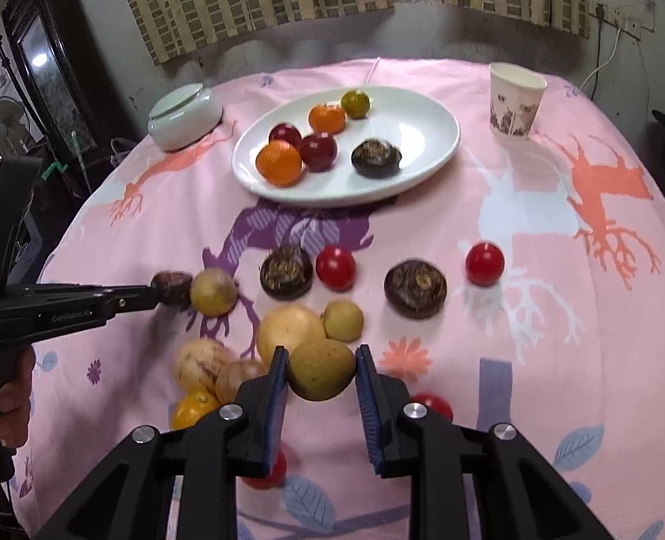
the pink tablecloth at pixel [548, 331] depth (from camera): 16.9 centimeters
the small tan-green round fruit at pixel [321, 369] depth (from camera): 10.6 centimeters
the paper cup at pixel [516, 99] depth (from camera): 24.4 centimeters
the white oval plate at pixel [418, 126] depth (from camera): 32.5 centimeters
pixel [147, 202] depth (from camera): 36.2 centimeters
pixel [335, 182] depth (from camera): 29.1 centimeters
